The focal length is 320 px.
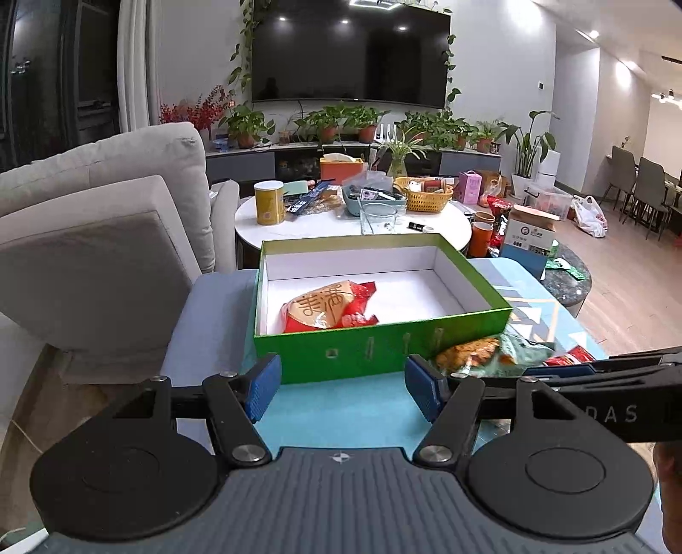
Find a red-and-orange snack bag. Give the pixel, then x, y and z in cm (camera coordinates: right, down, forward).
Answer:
(330, 307), at (-0.9, 2.1, 32.9)

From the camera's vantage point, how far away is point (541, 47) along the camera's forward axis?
209.1 cm

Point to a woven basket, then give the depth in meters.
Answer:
(429, 195), 0.955 meters

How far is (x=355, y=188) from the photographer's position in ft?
3.104

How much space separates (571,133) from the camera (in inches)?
111.26

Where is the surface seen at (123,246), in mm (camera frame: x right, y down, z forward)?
(-311, -57, 380)

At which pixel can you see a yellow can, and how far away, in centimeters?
(270, 203), 85.5 centimeters

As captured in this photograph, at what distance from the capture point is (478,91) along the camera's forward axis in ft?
7.487

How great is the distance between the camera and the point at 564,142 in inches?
116.01

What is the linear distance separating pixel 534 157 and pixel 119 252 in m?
3.252

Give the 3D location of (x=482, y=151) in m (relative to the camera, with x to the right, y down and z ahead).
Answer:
(1.251, -1.190, 2.442)

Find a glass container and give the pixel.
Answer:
(378,217)

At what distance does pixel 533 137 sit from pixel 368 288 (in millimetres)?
3202

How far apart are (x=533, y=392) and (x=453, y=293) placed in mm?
380

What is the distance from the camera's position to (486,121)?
8.034 feet

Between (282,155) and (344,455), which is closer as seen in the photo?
(344,455)

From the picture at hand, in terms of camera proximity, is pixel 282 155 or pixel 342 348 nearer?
pixel 342 348

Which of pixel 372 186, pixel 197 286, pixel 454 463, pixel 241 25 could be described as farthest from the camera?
pixel 241 25

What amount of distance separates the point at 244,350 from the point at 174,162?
0.317 meters

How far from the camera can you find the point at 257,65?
184.8 centimetres

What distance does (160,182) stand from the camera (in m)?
0.382
